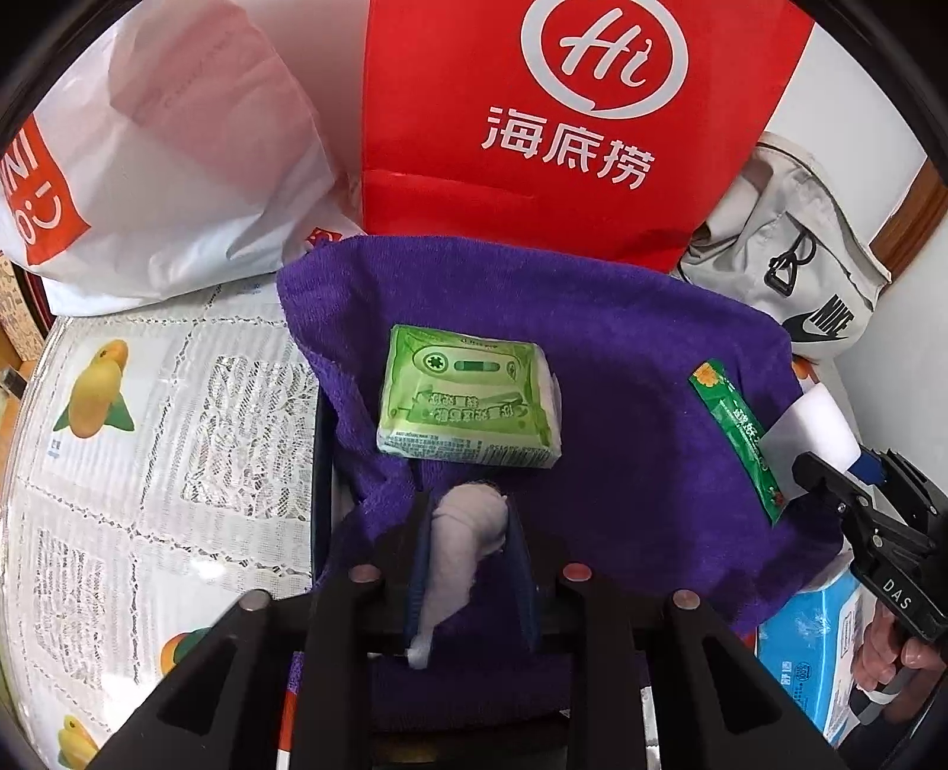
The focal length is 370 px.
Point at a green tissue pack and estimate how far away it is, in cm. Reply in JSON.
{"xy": [468, 400], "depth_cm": 13.6}
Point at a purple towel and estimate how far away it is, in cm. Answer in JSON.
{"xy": [621, 379], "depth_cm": 19.4}
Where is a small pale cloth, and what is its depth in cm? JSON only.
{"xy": [463, 557], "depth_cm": 9.8}
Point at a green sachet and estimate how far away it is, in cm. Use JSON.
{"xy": [737, 436], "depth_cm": 19.2}
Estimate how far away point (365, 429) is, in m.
0.130
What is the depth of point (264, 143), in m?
0.118
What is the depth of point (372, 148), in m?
0.158
